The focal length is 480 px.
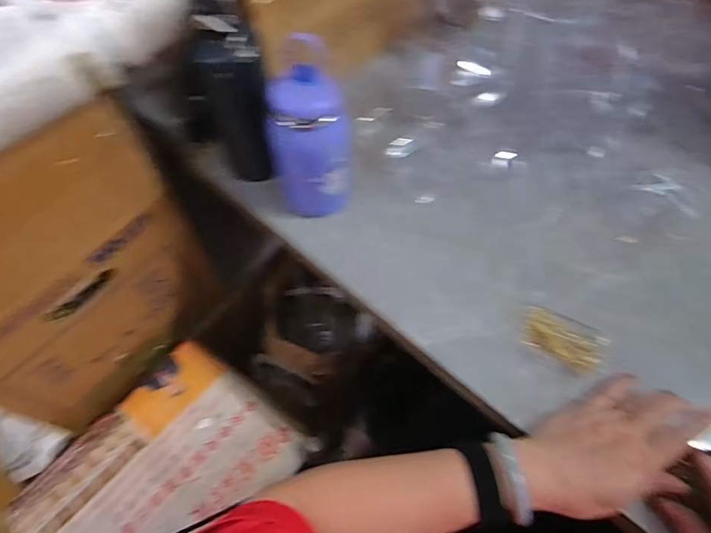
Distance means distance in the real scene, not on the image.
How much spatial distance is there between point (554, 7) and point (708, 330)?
0.374 metres

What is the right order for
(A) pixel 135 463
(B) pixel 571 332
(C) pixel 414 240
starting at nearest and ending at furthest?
1. (B) pixel 571 332
2. (C) pixel 414 240
3. (A) pixel 135 463

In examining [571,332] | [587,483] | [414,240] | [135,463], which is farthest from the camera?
[135,463]

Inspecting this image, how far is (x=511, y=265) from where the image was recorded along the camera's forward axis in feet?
1.621

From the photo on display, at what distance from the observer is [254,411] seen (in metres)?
0.703

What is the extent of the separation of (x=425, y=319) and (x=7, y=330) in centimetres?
45.3

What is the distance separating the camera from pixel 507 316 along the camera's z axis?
1.560 ft

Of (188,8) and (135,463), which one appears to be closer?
(188,8)

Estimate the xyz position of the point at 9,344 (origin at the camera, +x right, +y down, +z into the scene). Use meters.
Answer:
(-0.387, 0.088, 0.541)

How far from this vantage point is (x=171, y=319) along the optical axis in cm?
76.6

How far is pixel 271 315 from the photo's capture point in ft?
2.683

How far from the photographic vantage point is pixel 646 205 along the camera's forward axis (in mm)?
516

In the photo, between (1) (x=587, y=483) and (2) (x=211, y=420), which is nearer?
(1) (x=587, y=483)

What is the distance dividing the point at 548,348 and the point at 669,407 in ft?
0.347

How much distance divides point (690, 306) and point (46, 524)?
830 millimetres

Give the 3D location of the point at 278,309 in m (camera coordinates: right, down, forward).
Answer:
(-0.133, 0.074, 0.824)

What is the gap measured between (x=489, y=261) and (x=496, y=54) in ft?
0.889

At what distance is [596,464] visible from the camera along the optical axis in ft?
1.209

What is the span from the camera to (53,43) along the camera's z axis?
1.194 feet

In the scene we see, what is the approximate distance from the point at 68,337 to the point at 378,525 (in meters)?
0.470

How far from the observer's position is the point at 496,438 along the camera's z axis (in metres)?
0.387

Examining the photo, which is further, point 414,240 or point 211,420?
point 211,420

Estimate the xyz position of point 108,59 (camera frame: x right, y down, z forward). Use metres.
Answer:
(-0.194, -0.162, 0.380)
